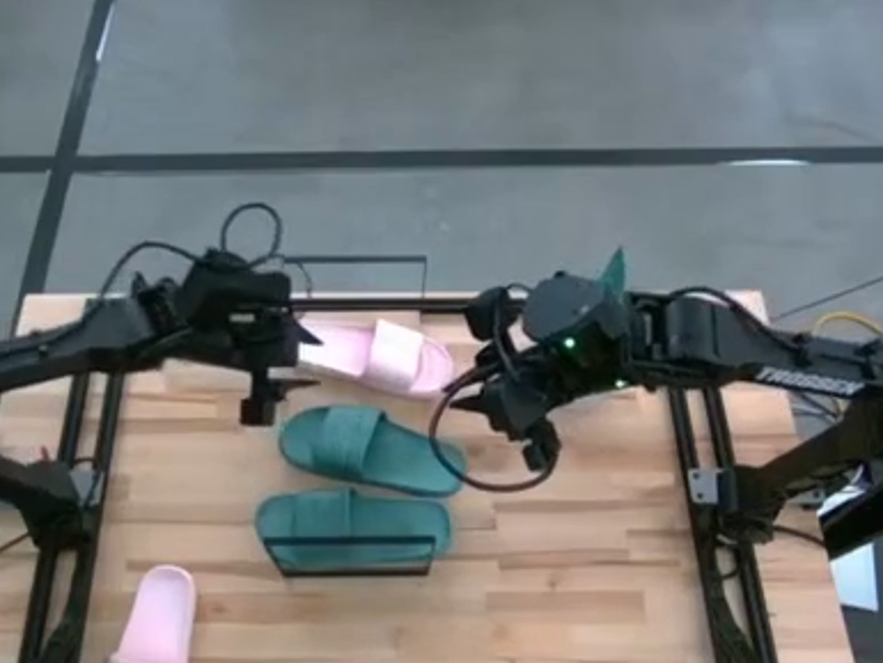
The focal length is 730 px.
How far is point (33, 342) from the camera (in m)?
0.716
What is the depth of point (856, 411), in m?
0.728
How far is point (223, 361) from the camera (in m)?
0.838
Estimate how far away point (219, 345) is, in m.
0.823
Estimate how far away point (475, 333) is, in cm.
70.6
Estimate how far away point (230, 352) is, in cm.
83.1
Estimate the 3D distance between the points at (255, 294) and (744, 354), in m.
0.543
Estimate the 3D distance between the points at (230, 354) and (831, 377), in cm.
59.2
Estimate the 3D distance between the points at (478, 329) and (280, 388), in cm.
28.3
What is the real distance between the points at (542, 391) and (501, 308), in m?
0.092
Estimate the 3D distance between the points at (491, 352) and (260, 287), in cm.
32.0
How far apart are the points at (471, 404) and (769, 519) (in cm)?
42.3
